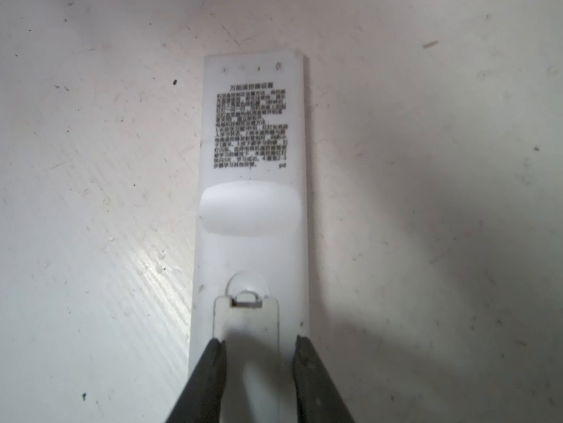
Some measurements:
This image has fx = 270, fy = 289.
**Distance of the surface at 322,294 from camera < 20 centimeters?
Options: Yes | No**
Yes

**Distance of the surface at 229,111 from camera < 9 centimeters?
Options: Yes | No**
No

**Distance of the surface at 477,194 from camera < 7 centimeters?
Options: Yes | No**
No

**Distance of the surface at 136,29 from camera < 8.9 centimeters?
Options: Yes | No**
No

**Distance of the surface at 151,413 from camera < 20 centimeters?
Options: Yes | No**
Yes

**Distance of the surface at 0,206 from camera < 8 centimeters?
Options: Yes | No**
No

